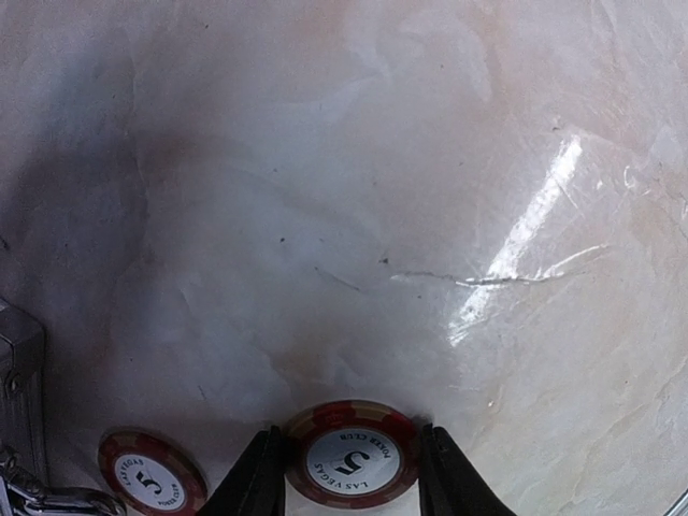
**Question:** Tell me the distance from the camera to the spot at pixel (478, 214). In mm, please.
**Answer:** 84 millimeters

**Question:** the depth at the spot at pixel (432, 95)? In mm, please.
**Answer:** 79 millimeters

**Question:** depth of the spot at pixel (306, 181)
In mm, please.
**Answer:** 82 millimeters

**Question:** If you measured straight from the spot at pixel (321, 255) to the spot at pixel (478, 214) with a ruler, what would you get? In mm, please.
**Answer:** 37 millimeters

